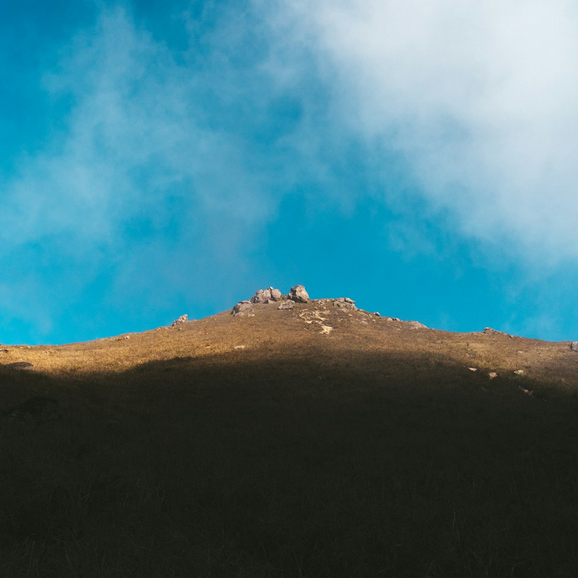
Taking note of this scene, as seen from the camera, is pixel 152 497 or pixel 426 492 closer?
pixel 152 497

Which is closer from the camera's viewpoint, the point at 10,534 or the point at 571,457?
the point at 10,534

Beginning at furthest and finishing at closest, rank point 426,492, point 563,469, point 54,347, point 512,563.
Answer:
point 54,347 → point 563,469 → point 426,492 → point 512,563

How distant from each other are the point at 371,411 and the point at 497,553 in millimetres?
14047

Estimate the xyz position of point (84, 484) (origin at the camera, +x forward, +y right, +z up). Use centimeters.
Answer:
(643, -375, -358)

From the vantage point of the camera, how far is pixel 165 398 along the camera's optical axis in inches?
806

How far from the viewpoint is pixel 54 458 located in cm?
782

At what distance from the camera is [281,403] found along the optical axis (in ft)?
64.7

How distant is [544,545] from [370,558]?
255cm

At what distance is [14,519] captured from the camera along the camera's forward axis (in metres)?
5.21

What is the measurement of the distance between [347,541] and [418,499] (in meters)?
2.43

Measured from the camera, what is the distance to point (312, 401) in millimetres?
20422

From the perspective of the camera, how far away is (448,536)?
499cm

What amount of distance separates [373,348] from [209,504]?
34.3 meters

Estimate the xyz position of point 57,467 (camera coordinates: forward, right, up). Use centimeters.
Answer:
(702, -463, -357)

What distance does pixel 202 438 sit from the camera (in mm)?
11961

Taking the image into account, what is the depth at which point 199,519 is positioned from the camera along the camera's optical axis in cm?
552

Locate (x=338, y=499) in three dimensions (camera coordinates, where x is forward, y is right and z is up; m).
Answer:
(6.39, 0.90, -3.84)

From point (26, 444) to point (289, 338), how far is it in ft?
113

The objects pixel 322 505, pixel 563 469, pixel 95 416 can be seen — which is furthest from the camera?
pixel 95 416

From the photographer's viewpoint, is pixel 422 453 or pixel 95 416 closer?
pixel 422 453

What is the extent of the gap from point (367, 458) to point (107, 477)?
667 cm

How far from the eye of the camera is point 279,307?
65.9 m
